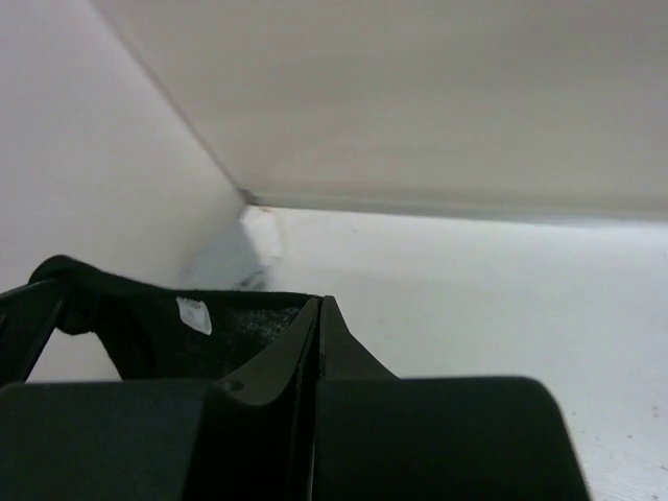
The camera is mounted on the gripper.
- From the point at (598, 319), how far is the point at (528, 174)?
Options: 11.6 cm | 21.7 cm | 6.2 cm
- 21.7 cm
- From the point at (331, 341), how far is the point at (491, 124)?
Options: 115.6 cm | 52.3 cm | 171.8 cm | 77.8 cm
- 52.3 cm
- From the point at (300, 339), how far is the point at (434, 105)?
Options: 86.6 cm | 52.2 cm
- 52.2 cm
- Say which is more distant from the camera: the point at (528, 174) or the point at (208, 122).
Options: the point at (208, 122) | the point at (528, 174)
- the point at (208, 122)
